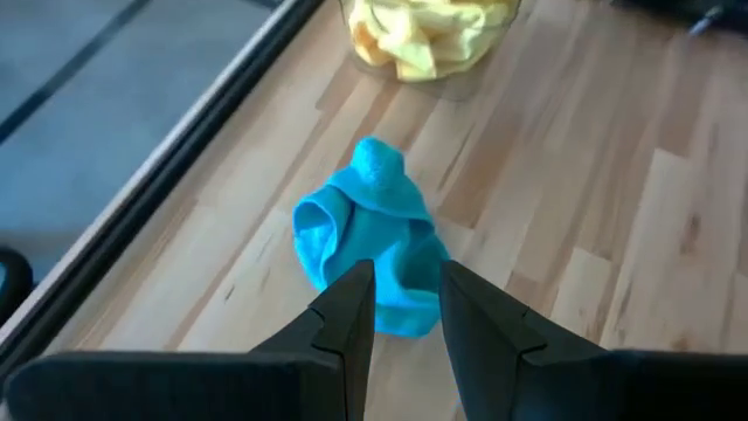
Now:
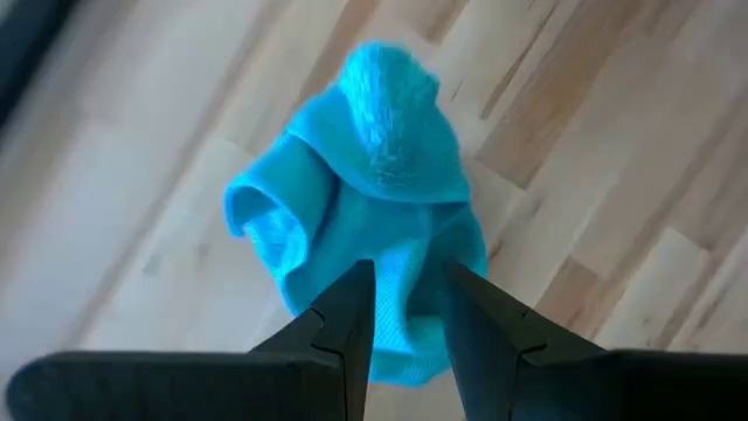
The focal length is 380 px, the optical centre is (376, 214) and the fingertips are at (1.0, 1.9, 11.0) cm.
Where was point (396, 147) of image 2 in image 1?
[383, 182]
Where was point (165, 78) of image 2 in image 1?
[247, 179]
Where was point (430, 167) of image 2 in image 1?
[404, 198]
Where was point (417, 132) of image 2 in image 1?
[394, 181]
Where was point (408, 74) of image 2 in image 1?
[385, 149]
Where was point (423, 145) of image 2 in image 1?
[399, 189]
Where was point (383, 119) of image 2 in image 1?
[375, 169]
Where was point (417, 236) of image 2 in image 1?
[402, 238]
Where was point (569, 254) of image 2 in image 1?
[513, 269]
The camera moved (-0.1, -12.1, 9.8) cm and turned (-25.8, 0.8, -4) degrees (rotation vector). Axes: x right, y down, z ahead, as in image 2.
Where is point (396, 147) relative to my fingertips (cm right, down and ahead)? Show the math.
In image 1: (383, 182)
Lens distortion: small
Corrected for the turn = (383, 182) rotated by (25.8, -0.8, 4) degrees = (388, -10)
Shift in y = -10 − 147 = -157 px
Pixels from centre = -10 − 214 = -224 px
Depth = (focal length × move down − pixels from centre × move ahead) ÷ shift = (380 × (-12.1) − (-224) × 9.8) ÷ (-157) = (-4598 − (-2195.2)) ÷ (-157) = -2402.8 ÷ (-157) = 15.3 cm
Right of the camera = (x − centre x) × depth ÷ focal length = (396 − 376) × 15.3 ÷ 380 = 0.8 cm
Down from the camera = (y − centre y) × depth ÷ focal length = (147 − 214) × 15.3 ÷ 380 = -2.7 cm
Offset = (right, down, depth) − fingertips = (0.8, -2.7, 15.3) − (1.0, 1.9, 11.0) = (-0.2, -4.6, 4.3) cm
Is that point where the fingertips would close? no
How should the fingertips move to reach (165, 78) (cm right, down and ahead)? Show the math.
In image 1: (247, 179)
Lens distortion: small
Corrected for the turn = (247, 179) rotated by (25.8, -0.8, 4) degrees = (228, -27)
Shift in y = -27 − 78 = -105 px
Pixels from centre = -27 − 214 = -241 px
Depth = (focal length × move down − pixels from centre × move ahead) ÷ shift = (380 × (-12.1) − (-241) × 9.8) ÷ (-105) = (-4598 − (-2361.8)) ÷ (-105) = -2236.2 ÷ (-105) = 21.3 cm
Right of the camera ≈ -12.0 cm
Down from the camera ≈ -7.7 cm
Offset = (right, down, depth) − fingertips = (-12.0, -7.7, 21.3) − (1.0, 1.9, 11.0) = (-13.0, -9.6, 10.3) cm
Is that point where the fingertips would close? no
